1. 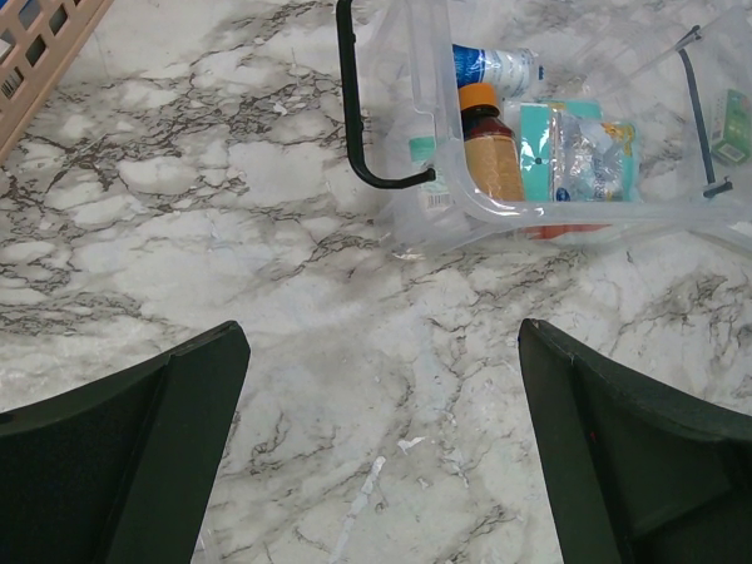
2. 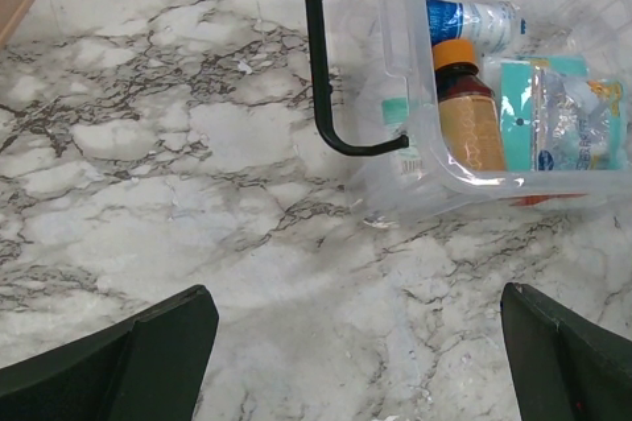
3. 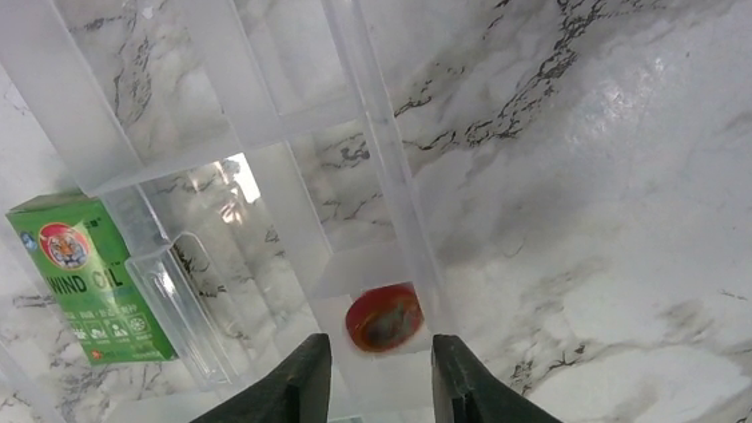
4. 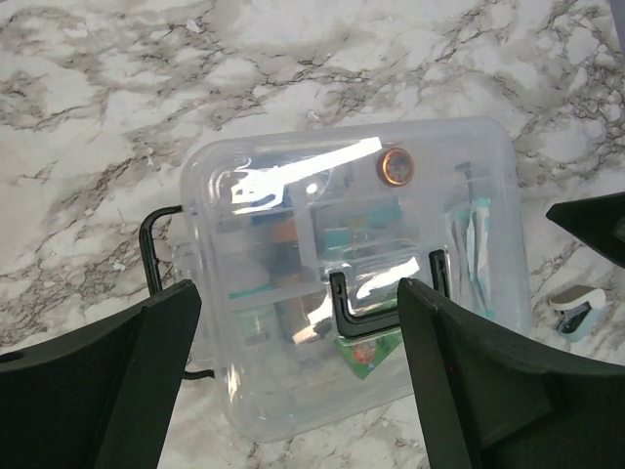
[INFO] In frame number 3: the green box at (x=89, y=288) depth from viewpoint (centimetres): 15.9
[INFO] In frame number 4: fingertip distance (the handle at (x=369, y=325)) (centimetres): 9.0
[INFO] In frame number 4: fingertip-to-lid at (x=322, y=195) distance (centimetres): 8.2
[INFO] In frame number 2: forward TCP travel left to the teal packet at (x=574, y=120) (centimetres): 18.5
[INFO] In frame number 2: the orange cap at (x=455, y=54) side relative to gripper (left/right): right
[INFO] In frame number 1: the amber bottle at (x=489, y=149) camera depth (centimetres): 30.6
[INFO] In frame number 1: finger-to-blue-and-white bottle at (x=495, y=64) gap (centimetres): 25.0
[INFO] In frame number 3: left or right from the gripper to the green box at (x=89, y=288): left
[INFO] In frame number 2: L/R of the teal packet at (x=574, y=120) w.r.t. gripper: right
